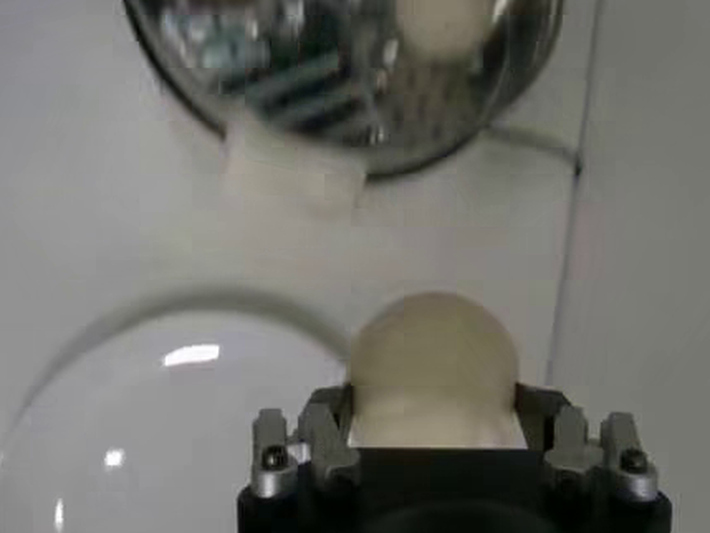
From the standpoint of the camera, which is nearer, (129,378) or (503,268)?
(129,378)

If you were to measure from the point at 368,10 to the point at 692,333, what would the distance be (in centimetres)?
35.9

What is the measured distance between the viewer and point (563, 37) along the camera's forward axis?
0.641 meters

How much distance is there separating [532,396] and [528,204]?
0.425 metres

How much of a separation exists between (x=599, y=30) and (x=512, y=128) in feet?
0.591

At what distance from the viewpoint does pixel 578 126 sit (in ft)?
2.063

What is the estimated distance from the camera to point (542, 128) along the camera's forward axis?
0.617 metres

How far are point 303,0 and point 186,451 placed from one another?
0.386 metres

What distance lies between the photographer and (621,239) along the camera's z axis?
0.509 meters

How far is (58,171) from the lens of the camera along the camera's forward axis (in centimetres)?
50.0

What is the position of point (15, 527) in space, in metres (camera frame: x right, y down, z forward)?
(-0.267, 0.207, 0.455)

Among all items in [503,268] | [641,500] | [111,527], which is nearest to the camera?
[641,500]

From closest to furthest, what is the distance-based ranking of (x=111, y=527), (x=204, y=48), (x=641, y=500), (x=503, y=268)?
1. (x=641, y=500)
2. (x=204, y=48)
3. (x=111, y=527)
4. (x=503, y=268)

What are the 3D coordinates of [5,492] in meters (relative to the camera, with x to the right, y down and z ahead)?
(-0.275, 0.179, 0.455)

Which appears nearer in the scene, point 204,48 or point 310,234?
point 204,48

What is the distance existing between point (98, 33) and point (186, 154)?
0.134 meters

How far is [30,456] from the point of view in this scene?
1.520ft

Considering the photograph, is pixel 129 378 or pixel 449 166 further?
pixel 449 166

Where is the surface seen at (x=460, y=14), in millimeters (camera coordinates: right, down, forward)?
(81, -192, 406)

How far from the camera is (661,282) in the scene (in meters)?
0.444

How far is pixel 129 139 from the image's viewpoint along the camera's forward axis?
0.516 metres

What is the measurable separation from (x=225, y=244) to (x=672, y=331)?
400mm

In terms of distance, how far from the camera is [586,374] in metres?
0.513
